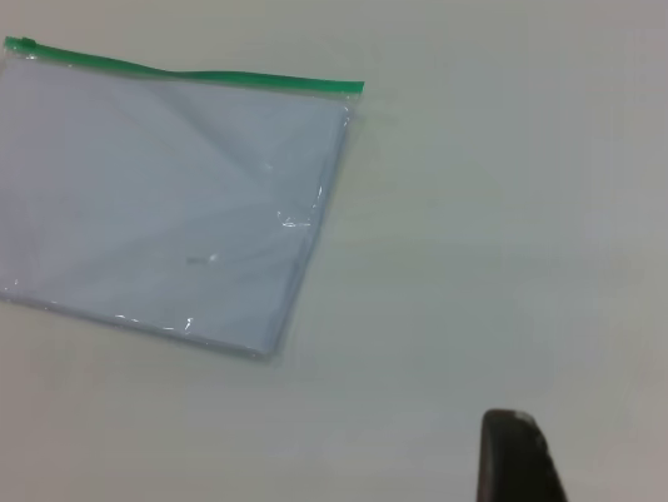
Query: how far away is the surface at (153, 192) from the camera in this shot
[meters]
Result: I'd estimate 0.587 meters.
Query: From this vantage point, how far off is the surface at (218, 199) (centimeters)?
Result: Around 58.0 centimeters.
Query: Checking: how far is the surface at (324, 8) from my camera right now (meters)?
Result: Its depth is about 0.693 meters.
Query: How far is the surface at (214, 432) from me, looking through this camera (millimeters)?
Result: Around 489 millimeters.
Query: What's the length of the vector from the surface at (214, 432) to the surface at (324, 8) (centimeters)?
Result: About 39.9 centimeters apart.
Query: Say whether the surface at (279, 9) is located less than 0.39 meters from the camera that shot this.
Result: no
